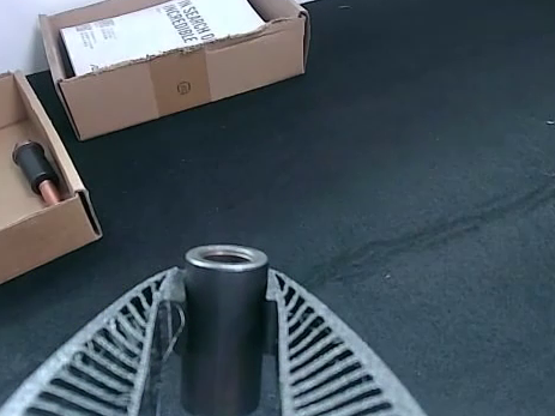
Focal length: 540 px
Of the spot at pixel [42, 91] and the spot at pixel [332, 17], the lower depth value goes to the spot at pixel [42, 91].
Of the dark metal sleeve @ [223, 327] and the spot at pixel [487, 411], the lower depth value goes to the dark metal sleeve @ [223, 327].
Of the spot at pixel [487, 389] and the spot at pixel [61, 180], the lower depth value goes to the spot at pixel [487, 389].
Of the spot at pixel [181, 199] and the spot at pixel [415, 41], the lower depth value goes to the spot at pixel [181, 199].
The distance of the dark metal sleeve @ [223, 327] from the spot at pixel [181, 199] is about 9.5 inches.
